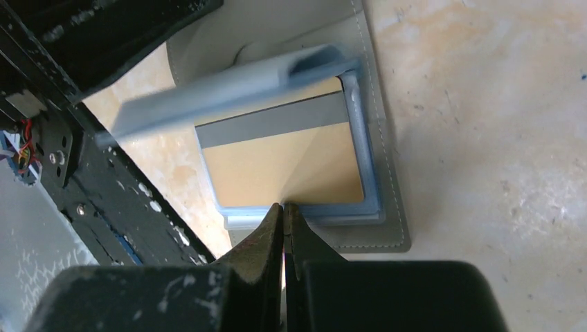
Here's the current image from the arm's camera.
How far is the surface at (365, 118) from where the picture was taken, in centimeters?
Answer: 12.5cm.
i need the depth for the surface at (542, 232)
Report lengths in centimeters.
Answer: 10.6cm or so.
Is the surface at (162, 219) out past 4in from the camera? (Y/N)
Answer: Y
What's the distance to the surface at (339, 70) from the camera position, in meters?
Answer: It's 0.122m away.
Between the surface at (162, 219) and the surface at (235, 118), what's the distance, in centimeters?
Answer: I get 11.6cm.
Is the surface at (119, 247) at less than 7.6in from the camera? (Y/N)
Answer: N
